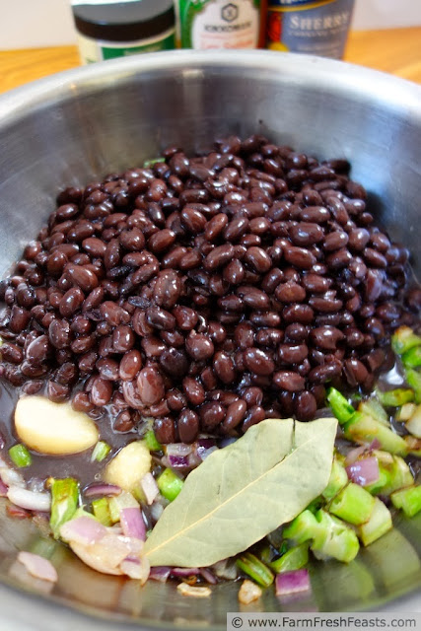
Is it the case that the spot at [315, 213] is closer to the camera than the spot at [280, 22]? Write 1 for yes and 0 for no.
1
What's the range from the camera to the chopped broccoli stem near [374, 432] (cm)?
21.9
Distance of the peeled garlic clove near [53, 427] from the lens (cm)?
22.3
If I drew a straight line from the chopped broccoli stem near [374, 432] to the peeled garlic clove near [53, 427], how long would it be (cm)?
9.3
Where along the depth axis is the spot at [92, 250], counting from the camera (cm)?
23.7
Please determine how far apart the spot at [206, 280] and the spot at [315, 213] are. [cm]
4.0
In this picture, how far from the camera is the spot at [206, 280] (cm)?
22.5
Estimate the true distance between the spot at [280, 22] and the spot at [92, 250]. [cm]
12.2
